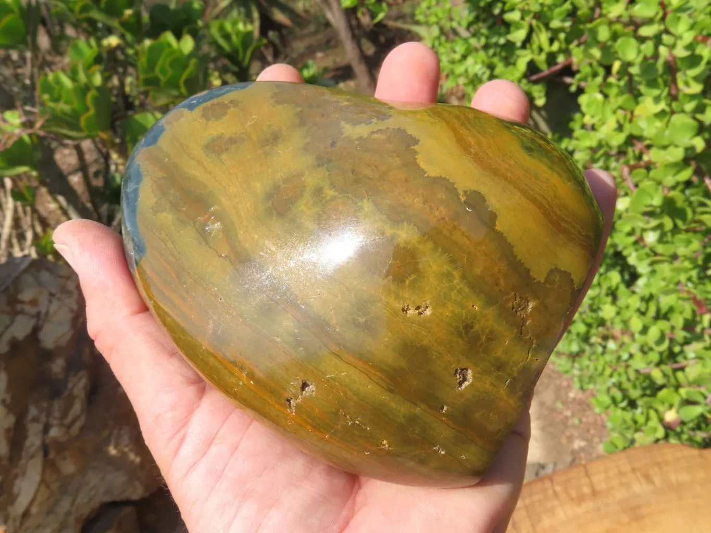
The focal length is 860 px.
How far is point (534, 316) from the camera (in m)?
0.223
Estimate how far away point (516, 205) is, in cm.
22.3
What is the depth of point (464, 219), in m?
0.220
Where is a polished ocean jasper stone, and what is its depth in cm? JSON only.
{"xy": [360, 267], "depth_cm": 21.9}
